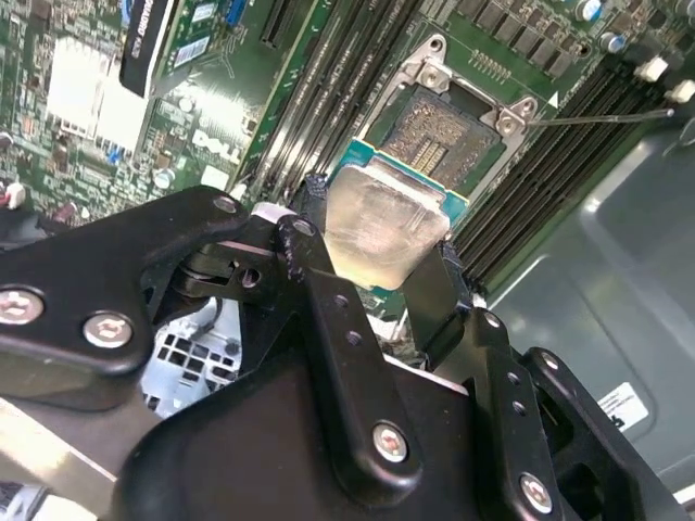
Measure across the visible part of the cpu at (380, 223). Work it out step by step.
Physical span ≈ 4.1 cm
Edges: (327, 192), (428, 251)
Apparent span = sqrt((428 - 327)^2 + (251 - 192)^2) = 117 px
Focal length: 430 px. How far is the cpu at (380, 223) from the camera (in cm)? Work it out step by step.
Depth = focal length * physical span / apparent span = 430 * 4.1 / 117 = 15.1 cm
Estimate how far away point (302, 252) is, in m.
0.10
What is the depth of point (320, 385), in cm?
7.1
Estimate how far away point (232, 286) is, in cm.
10.4
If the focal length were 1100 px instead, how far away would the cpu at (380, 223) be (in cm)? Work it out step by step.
Depth = focal length * physical span / apparent span = 1100 * 4.1 / 117 = 38.5 cm
